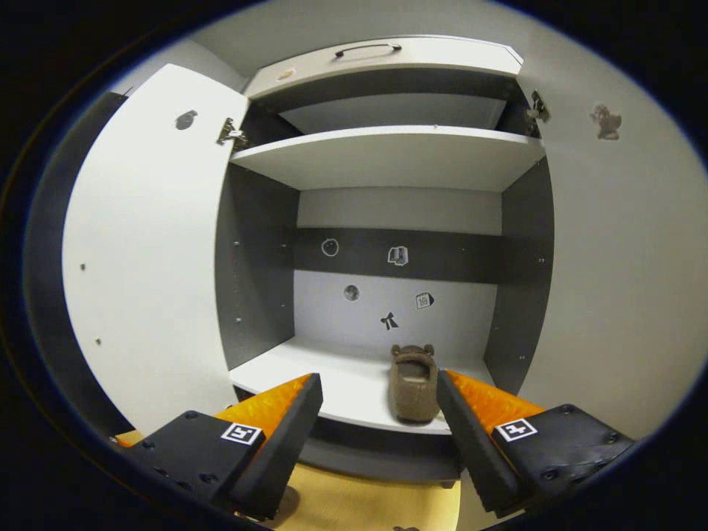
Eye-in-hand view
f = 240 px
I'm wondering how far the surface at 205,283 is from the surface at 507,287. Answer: 535 mm.
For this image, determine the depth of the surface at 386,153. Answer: 335 mm.
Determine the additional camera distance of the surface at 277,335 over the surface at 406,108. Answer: 151 mm.
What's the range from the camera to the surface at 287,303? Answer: 587 mm.
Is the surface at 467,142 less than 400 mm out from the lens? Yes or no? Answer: Yes.
